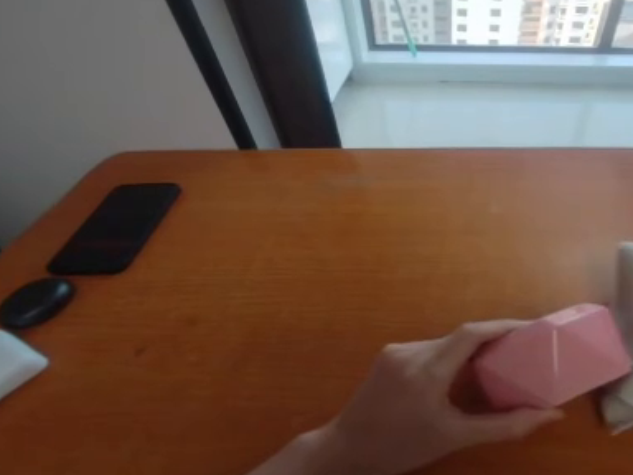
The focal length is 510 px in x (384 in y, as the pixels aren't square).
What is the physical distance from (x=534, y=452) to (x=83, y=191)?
608 mm

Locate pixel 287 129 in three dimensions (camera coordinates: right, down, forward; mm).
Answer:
(-37, -212, 776)

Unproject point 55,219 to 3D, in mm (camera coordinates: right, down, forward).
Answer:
(-278, -31, 659)

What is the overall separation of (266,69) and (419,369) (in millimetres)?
570

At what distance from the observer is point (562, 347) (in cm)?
28.7

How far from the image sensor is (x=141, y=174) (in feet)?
2.312

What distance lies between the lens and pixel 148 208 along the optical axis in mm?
643

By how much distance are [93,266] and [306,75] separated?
40.0cm

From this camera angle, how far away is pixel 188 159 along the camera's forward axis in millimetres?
730

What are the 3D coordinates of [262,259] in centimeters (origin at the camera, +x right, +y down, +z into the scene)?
(-4.7, 2.7, 53.7)

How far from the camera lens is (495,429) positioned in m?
0.295

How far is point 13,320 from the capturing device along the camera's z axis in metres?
0.544

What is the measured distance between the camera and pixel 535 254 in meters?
0.454

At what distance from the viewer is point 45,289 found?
1.862 feet

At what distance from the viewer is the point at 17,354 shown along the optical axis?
503 mm
